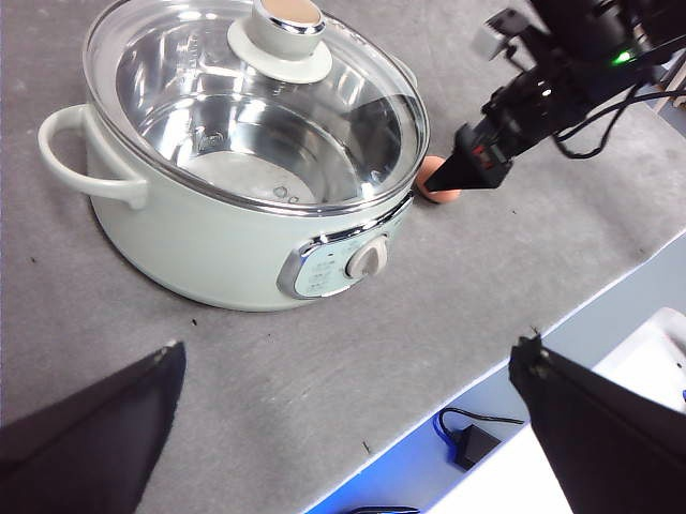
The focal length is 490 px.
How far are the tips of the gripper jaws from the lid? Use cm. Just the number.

35.5

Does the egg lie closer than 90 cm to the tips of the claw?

Yes.

